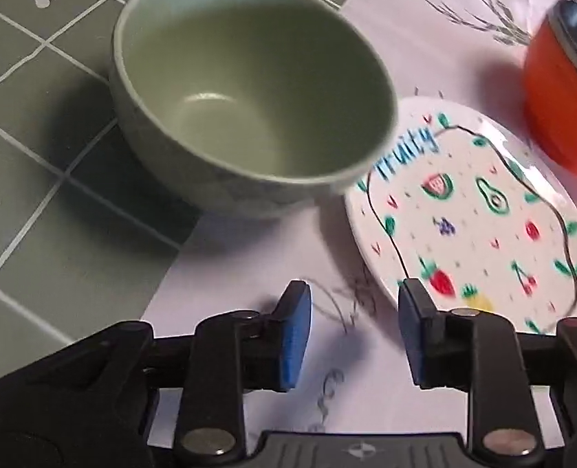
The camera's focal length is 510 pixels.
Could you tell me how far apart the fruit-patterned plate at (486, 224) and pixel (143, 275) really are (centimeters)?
About 15.7 cm

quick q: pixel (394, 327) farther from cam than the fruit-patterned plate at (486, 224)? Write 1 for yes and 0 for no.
0

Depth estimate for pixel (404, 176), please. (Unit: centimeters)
About 22.5 cm

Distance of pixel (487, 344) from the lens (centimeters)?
About 8.9 cm

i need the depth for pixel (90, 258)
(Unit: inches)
About 6.3 in

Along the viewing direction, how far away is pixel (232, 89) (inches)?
About 8.2 in

